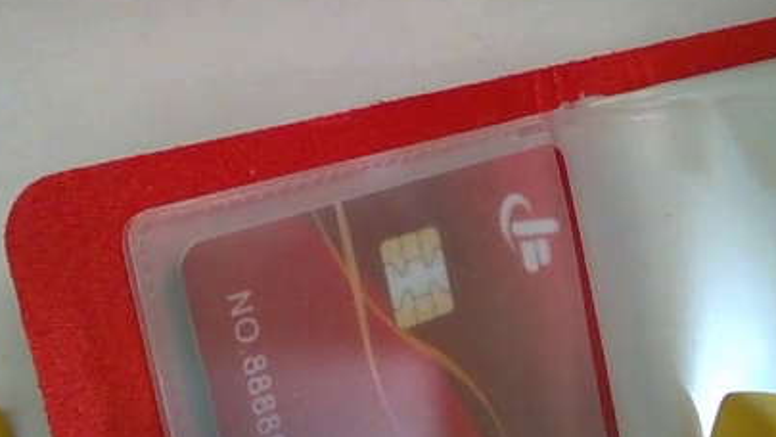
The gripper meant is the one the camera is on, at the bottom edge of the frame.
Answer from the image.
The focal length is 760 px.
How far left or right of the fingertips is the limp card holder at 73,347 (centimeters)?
That's 2.9 centimeters left.
